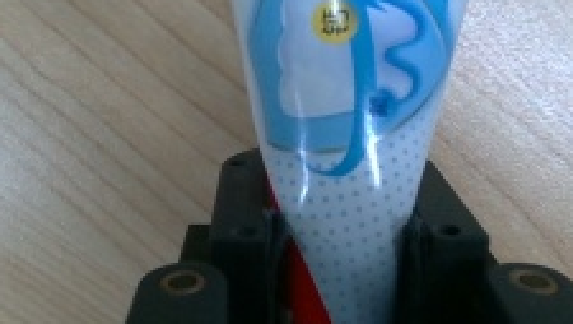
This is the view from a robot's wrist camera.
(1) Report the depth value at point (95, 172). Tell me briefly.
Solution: 12.5 cm from the camera.
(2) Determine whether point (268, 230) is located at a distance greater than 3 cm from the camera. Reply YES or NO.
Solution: YES.
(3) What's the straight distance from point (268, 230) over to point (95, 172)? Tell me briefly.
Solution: About 6.3 cm, straight-line.
